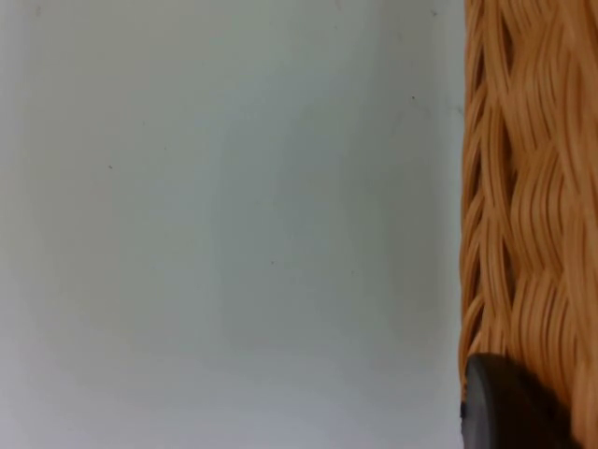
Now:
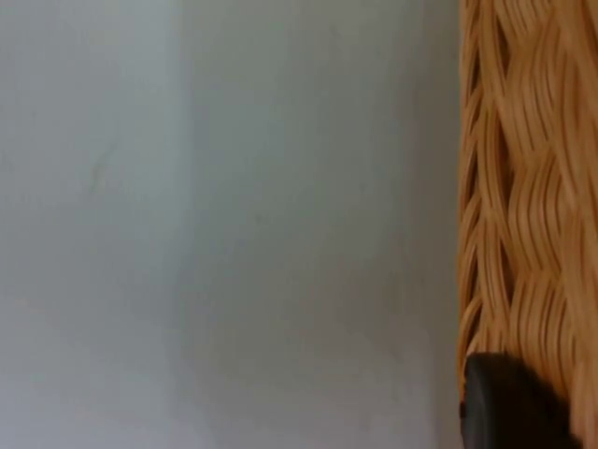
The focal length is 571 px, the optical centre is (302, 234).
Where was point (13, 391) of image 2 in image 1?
out of view
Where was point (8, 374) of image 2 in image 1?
out of view
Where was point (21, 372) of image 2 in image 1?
out of view
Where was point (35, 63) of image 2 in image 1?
out of view
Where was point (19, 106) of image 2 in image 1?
out of view
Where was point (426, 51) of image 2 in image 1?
out of view
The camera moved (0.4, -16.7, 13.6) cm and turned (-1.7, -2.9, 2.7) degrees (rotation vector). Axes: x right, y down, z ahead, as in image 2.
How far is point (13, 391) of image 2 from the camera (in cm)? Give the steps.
In image 1: out of view, so can't triangulate
Depth ≈ 14.4 cm
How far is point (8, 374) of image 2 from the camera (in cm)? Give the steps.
In image 1: out of view, so can't triangulate
Depth ≈ 14.4 cm
